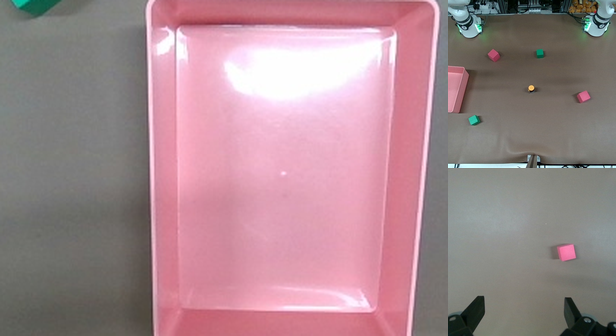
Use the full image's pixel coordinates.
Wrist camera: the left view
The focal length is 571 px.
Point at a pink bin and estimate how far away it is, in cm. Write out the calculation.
Position in the image: (162, 175)
Opposite edges: (150, 174), (425, 178)
Apparent size = √((425 − 150)² + (178 − 174)²) = 275 px
Real size ≈ 24.1 cm
Distance from the camera = focal length × real size / apparent size = 571 × 24.1 / 275 = 50.0 cm
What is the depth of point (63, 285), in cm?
62.8
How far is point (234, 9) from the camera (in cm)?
49.6
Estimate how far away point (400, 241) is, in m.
0.548
